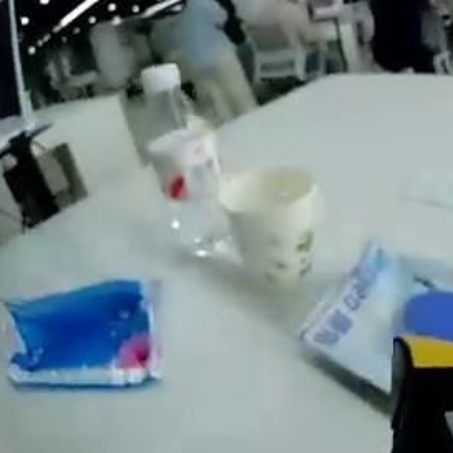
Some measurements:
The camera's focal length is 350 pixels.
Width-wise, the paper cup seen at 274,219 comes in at 6.2 centimetres.
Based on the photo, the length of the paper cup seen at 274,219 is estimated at 8.9 centimetres.
